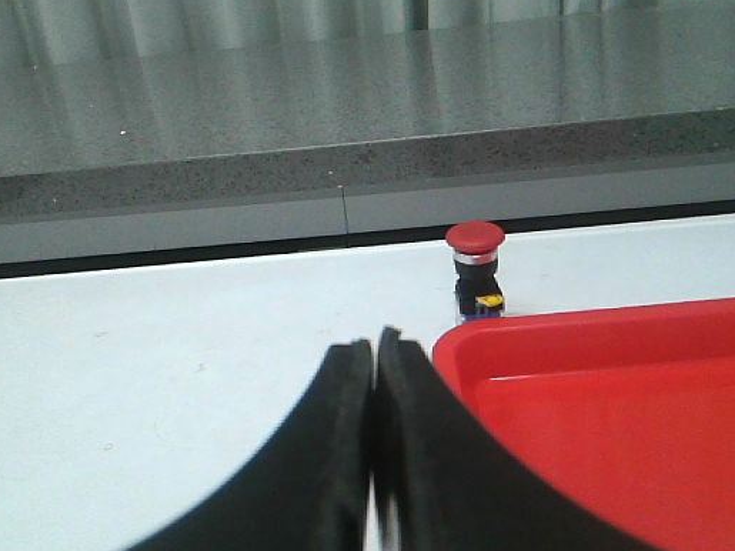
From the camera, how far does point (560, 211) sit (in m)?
0.638

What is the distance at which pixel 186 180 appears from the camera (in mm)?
619

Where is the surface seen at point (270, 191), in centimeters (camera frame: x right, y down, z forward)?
(-8.7, -7.5, 62.3)

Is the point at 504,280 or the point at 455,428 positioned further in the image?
the point at 504,280

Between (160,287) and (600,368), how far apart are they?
368 millimetres

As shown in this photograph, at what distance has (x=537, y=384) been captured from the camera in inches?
17.10

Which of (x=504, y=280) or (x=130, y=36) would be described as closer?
(x=504, y=280)

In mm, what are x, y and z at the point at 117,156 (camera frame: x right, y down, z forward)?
(-228, -109, 638)

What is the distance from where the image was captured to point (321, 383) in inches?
4.18

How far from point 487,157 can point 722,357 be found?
25.4cm

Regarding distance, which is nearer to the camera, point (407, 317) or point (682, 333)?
point (682, 333)

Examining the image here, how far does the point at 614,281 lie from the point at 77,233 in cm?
47.4

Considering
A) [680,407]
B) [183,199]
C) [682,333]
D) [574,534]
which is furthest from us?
[183,199]

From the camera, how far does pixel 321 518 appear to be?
70 millimetres

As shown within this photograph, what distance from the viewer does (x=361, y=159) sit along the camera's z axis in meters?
0.607

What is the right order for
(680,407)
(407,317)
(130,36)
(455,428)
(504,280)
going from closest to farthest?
(455,428) → (680,407) → (407,317) → (504,280) → (130,36)

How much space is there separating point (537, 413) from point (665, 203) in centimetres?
31.2

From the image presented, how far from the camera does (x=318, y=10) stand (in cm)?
113.4

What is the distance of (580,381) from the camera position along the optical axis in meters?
0.433

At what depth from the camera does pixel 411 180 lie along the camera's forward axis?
616mm

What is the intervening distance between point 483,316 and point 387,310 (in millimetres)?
90

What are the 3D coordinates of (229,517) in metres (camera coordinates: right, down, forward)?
(-0.013, 0.023, 0.070)

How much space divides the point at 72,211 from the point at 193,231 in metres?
0.108
